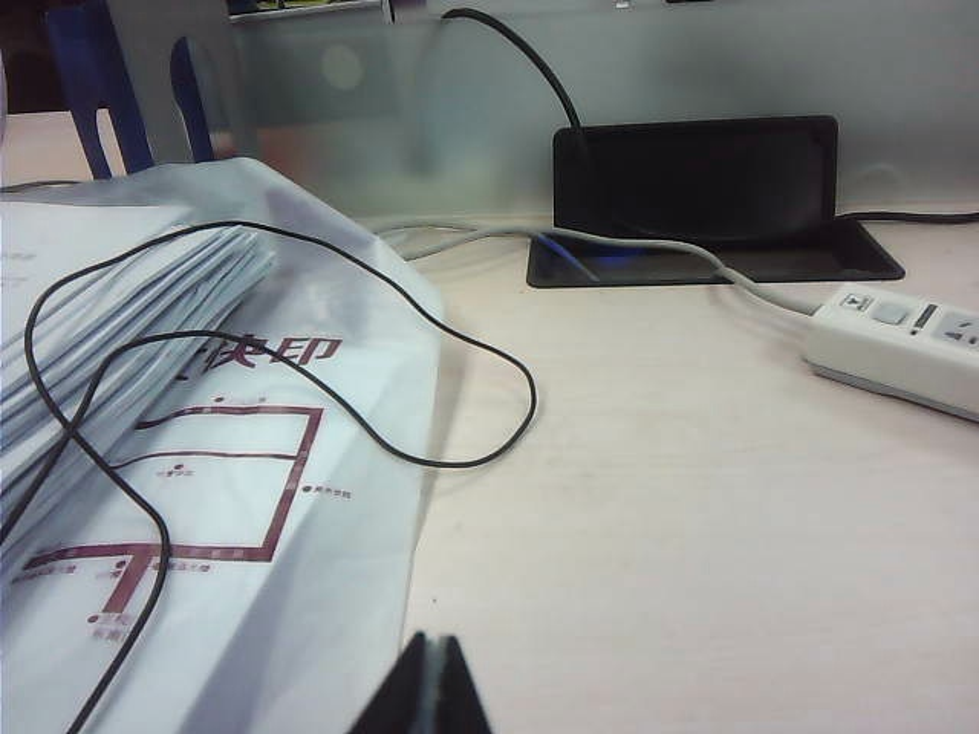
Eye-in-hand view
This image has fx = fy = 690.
- Poking the power strip so it moves toward the image's vertical centre line: right or left side?
- right
- For a narrow frame that holds only half the photo, right or left, which half should go in so the power strip is included?
- right
- If this photo were cropped to just its left half, would most of the grey button at pixel (889, 312) survive the crop?
- no
